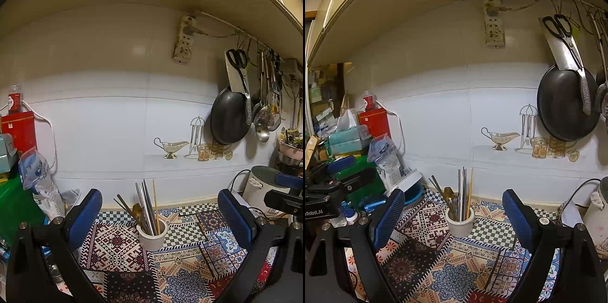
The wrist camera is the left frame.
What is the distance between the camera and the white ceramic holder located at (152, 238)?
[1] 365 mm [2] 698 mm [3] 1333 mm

1

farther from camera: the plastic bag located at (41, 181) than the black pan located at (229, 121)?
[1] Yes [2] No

2

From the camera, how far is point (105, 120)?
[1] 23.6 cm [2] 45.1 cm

2

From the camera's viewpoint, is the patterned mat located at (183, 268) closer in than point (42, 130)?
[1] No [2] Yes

2

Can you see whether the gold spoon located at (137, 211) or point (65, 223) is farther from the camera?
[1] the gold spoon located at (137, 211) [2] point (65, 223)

1

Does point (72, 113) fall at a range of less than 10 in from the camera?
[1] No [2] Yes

1

